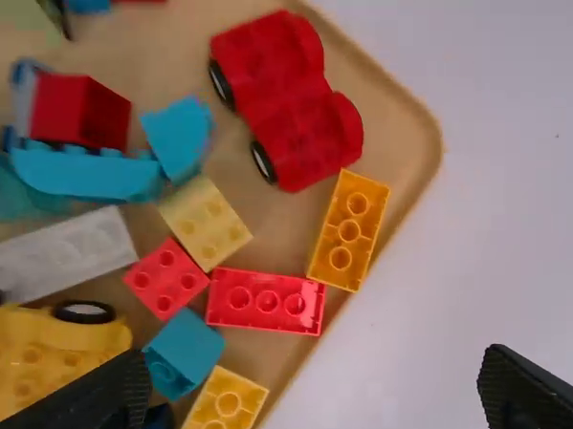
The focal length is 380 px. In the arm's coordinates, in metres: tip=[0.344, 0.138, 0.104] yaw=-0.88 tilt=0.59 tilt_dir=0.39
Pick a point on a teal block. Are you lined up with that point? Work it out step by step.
Teal block: at (182, 355)
Spot straight below the gripper: (274, 315)
Offset right in the picture ≈ -0.048 m
Offset up in the picture ≈ -0.017 m
Picture right, in the arm's axes = (cos(yaw), sin(yaw)) = (cos(-0.88), sin(-0.88)) = (0.637, -0.771)
Picture up, in the arm's axes = (-sin(yaw), cos(yaw)) = (0.771, 0.637)
Move = offset right × picture right + offset up × picture up = -0.048 × (0.637, -0.771) + (-0.017) × (0.771, 0.637) = (-0.044, 0.026) m
New position = tip + move = (0.344, 0.138) + (-0.044, 0.026) = (0.300, 0.164) m
Distance to move = √((-0.044)² + 0.026²) = 0.051 m
Lined up (within 0.02 m)? 0.051 ≥ 0.02, so no
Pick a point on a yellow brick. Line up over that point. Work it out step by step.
Yellow brick: at (196, 212)
Spot straight below the gripper: (274, 315)
Offset right in the picture ≈ -0.042 m
Offset up in the picture ≈ 0.056 m
Picture right, in the arm's axes = (cos(yaw), sin(yaw)) = (cos(-0.88), sin(-0.88)) = (0.637, -0.771)
Picture up, in the arm's axes = (-sin(yaw), cos(yaw)) = (0.771, 0.637)
Move = offset right × picture right + offset up × picture up = -0.042 × (0.637, -0.771) + 0.056 × (0.771, 0.637) = (0.016, 0.068) m
New position = tip + move = (0.344, 0.138) + (0.016, 0.068) = (0.360, 0.206) m
Distance to move = √(0.016² + 0.068²) = 0.070 m
Lined up to begin with (within 0.02 m)? 0.070 ≥ 0.02, so no
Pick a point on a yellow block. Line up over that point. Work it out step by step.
Yellow block: at (349, 231)
Spot straight below the gripper: (274, 315)
Offset right in the picture ≈ 0.042 m
Offset up in the picture ≈ 0.047 m
Picture right, in the arm's axes = (cos(yaw), sin(yaw)) = (cos(-0.88), sin(-0.88)) = (0.637, -0.771)
Picture up, in the arm's axes = (-sin(yaw), cos(yaw)) = (0.771, 0.637)
Move = offset right × picture right + offset up × picture up = 0.042 × (0.637, -0.771) + 0.047 × (0.771, 0.637) = (0.063, -0.002) m
New position = tip + move = (0.344, 0.138) + (0.063, -0.002) = (0.407, 0.136) m
Distance to move = √(0.063² + (-0.002)²) = 0.063 m
Lined up to begin with (within 0.02 m)? 0.063 ≥ 0.02, so no
